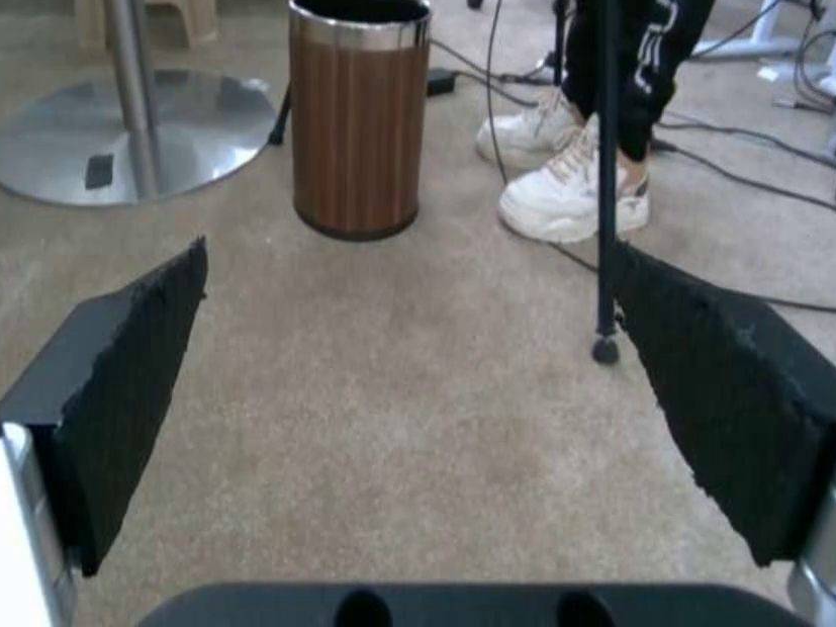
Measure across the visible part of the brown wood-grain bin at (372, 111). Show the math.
Real size: about 21.1 cm
Edges: (290, 110), (423, 113)
Size in the image = sqrt((423 - 290)^2 + (113 - 110)^2) = 133 px
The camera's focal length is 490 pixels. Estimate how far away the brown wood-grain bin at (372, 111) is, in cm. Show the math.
Distance = focal length * real size / size in the image = 490 * 21.1 / 133 = 77.7 cm
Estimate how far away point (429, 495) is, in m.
0.504
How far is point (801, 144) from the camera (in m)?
1.182
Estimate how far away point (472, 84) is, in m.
1.379
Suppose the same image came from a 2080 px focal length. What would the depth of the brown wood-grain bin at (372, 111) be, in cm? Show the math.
Distance = focal length * real size / size in the image = 2080 * 21.1 / 133 = 330.0 cm
